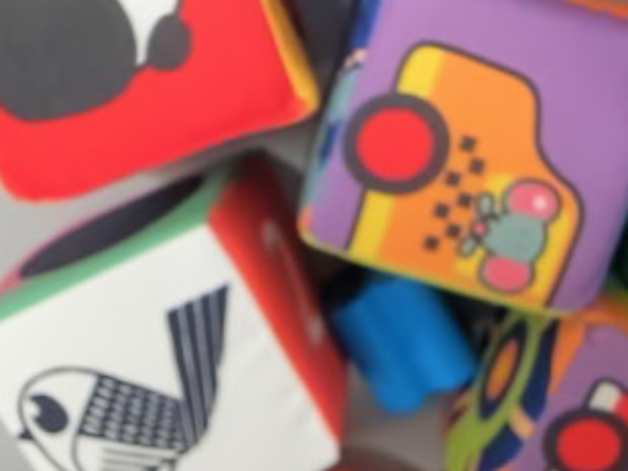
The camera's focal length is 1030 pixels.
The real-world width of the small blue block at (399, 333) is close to 3.4 centimetres.
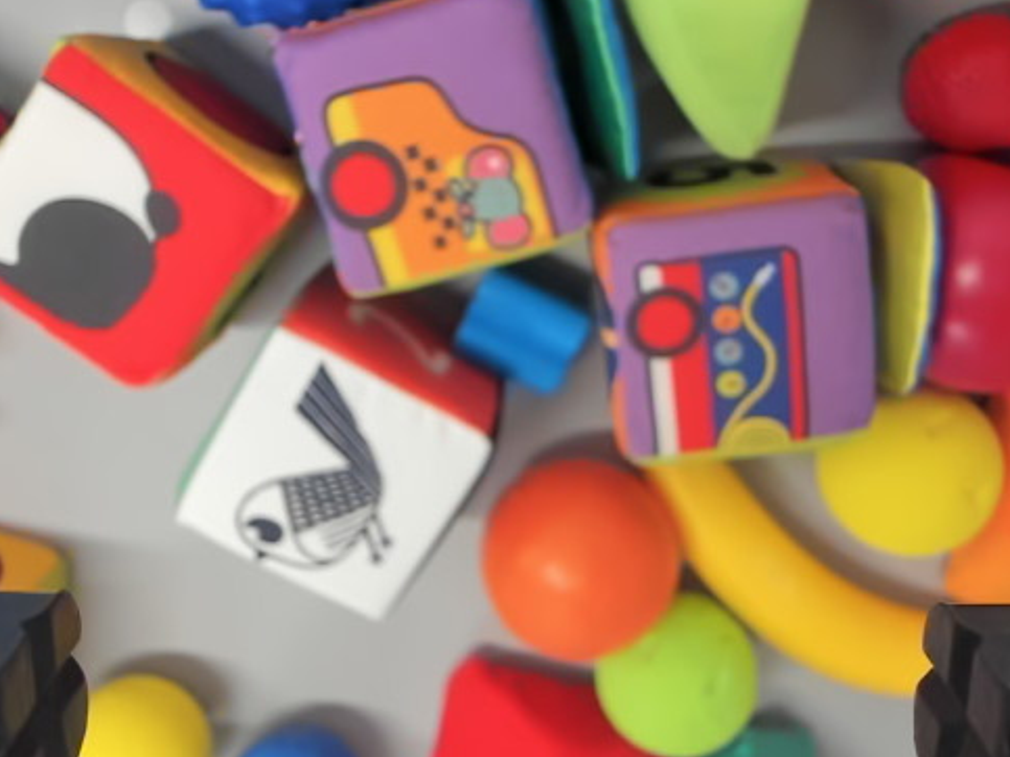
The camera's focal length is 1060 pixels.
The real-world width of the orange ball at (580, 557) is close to 7.1 centimetres.
